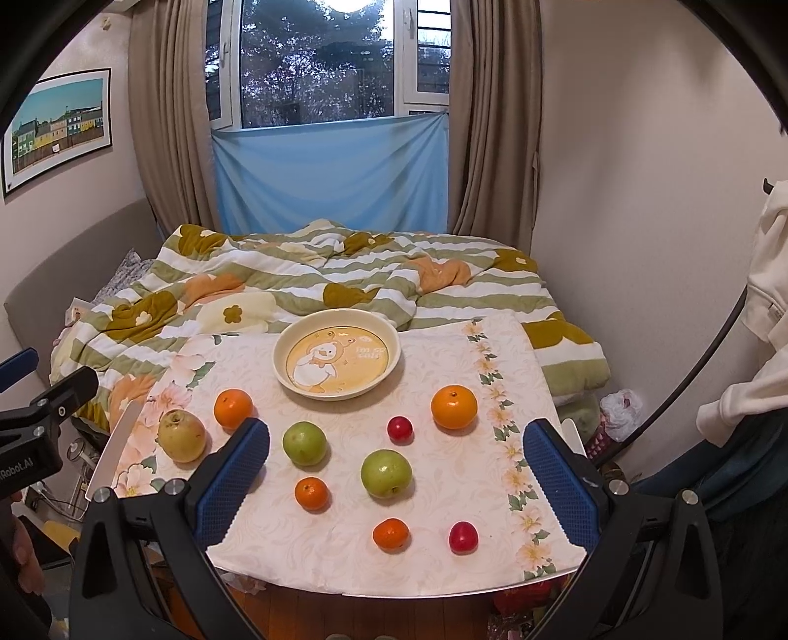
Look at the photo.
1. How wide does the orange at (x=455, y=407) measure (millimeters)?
The width of the orange at (x=455, y=407) is 58 mm.
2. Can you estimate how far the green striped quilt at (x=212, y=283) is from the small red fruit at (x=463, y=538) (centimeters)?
As the crow flies, the small red fruit at (x=463, y=538) to the green striped quilt at (x=212, y=283) is 109.3 cm.
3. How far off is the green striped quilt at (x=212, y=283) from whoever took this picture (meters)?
From the viewpoint of this photo, the green striped quilt at (x=212, y=283) is 0.950 m away.
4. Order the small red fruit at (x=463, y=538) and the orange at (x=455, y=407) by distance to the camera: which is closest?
Depth-wise, of the small red fruit at (x=463, y=538) and the orange at (x=455, y=407), the nearer is the small red fruit.
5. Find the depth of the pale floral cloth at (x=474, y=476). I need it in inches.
Measured from the camera, the pale floral cloth at (x=474, y=476) is 12.8 in away.
